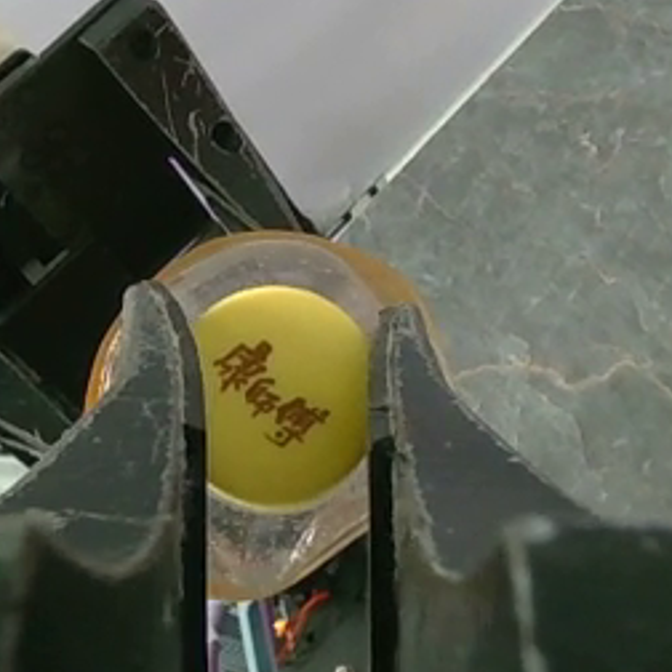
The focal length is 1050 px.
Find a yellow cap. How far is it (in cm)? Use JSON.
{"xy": [284, 356], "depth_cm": 12.5}
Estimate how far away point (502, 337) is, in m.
0.607
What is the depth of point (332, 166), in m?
0.855
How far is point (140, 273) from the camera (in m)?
0.307
